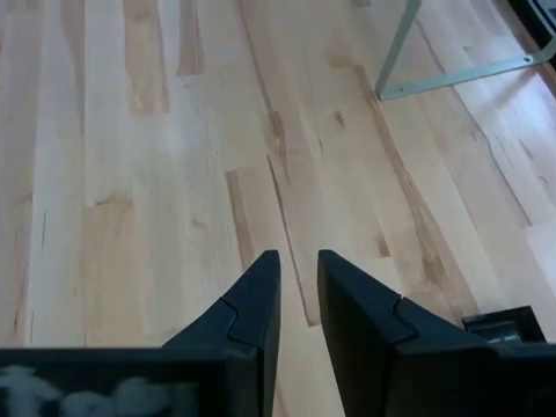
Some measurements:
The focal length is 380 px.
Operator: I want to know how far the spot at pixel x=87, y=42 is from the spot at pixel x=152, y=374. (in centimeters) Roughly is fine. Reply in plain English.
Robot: From the spot at pixel x=87, y=42 to the spot at pixel x=152, y=374 it is 48 cm.
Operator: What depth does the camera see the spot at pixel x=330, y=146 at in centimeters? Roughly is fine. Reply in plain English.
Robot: The spot at pixel x=330, y=146 lies at roughly 38 cm from the camera.
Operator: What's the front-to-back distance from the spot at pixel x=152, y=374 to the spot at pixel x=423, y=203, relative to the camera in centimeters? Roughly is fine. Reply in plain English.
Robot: Depth-wise, the spot at pixel x=423, y=203 exceeds the spot at pixel x=152, y=374 by 33 cm.
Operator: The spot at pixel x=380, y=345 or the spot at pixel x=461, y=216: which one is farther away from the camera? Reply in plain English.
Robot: Measured from the camera, the farther of the spot at pixel x=380, y=345 and the spot at pixel x=461, y=216 is the spot at pixel x=461, y=216.
